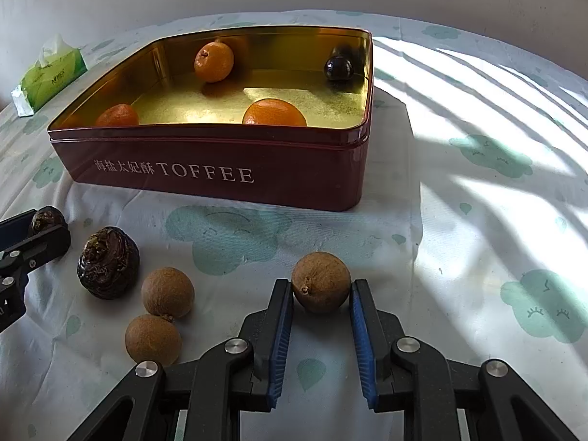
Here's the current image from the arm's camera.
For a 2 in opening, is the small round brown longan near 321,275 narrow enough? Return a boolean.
true
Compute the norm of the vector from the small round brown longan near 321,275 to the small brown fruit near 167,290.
approximately 2.5 in
